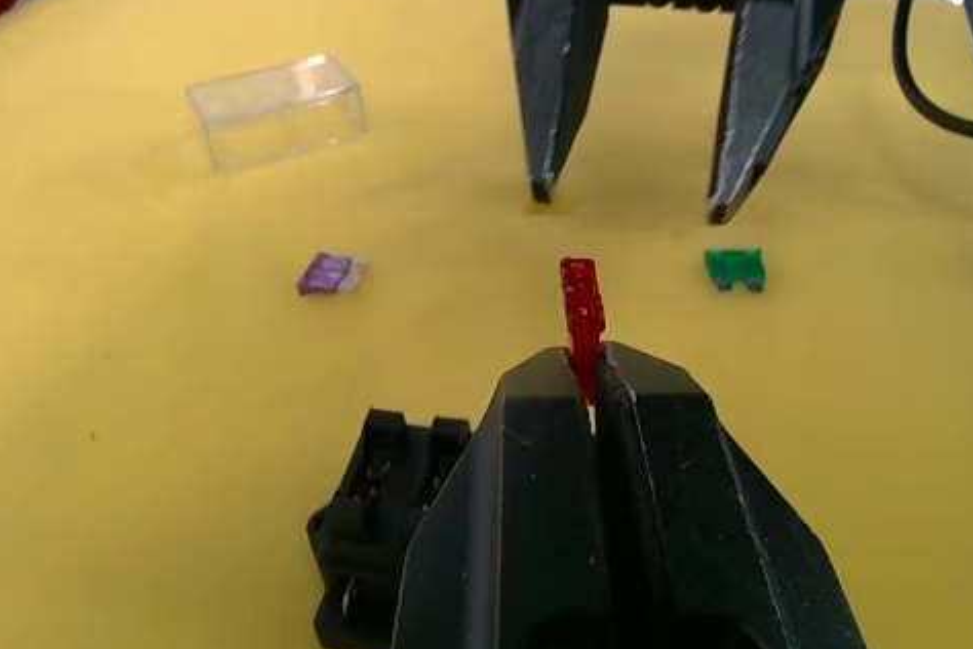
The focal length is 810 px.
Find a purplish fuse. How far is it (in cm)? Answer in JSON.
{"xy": [325, 276], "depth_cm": 26.2}
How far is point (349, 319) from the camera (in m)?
0.248
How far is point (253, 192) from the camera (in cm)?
30.7
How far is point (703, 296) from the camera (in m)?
0.251
